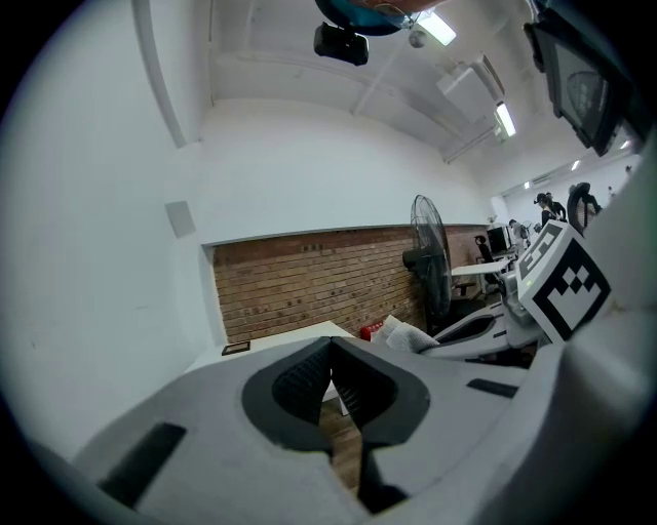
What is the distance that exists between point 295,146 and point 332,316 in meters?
1.564

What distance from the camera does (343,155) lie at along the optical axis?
4.598ft

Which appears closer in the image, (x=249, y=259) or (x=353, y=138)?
(x=249, y=259)

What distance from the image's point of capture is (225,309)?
974mm

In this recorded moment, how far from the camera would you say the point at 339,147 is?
55.23 inches

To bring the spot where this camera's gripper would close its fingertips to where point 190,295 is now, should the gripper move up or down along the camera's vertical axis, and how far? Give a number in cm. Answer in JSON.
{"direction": "down", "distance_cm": 15.0}

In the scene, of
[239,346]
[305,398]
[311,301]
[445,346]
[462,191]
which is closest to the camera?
[305,398]

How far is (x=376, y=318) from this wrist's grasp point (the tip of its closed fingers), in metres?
1.437

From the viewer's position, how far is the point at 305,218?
114.8cm

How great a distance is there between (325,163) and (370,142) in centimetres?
83.9

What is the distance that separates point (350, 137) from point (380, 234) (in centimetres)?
118.1

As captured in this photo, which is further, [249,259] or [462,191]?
[462,191]

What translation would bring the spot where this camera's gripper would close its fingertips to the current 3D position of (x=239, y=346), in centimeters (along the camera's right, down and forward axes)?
(-50.1, 41.4, 61.7)

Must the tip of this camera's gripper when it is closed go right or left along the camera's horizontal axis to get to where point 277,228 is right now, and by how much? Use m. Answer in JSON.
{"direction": "left", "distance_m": 0.374}

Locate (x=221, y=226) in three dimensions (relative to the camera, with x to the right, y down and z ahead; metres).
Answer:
(-0.734, -0.247, 0.919)

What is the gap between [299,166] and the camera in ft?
3.930

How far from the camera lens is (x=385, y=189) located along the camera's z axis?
153.2 centimetres

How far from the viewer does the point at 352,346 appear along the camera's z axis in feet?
0.294

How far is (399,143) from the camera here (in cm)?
186.2

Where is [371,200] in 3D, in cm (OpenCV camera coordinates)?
(41.2, -60.4, 142.3)

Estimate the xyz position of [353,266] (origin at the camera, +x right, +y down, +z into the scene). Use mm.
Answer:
(226, 36, 1396)

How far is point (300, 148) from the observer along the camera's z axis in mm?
1231

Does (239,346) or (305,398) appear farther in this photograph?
(239,346)

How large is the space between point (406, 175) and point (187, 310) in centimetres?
254.1

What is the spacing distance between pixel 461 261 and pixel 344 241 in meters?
2.243

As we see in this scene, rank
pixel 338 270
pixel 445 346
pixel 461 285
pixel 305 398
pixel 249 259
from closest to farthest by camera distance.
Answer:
pixel 305 398 → pixel 445 346 → pixel 249 259 → pixel 338 270 → pixel 461 285

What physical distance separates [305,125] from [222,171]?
3.273ft
